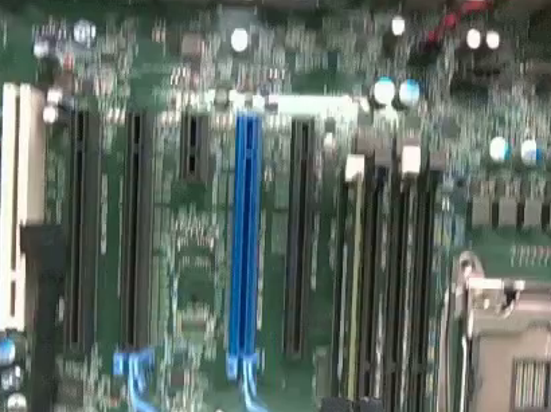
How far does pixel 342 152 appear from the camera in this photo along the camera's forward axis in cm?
20.8

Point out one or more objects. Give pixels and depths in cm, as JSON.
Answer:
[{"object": "white end clips", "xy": [355, 168], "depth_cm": 19.1}, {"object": "square silver processor socket", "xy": [532, 373], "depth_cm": 19.9}]

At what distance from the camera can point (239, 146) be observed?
7.94 inches

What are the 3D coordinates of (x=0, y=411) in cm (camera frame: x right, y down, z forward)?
(-10.6, 8.0, 20.6)

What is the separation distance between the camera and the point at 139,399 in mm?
191

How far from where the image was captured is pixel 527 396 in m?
0.199

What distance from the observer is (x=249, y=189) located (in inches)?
7.91

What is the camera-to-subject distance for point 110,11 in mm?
213

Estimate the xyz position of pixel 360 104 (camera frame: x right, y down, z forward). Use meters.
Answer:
(0.034, -0.040, 0.209)

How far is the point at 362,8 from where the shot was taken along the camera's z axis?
21.1 cm

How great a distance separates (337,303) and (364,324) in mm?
13

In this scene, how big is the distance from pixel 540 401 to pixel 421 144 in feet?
0.376

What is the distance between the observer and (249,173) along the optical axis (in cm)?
20.1

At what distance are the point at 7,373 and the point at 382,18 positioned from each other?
0.200 metres

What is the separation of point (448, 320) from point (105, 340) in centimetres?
13.4
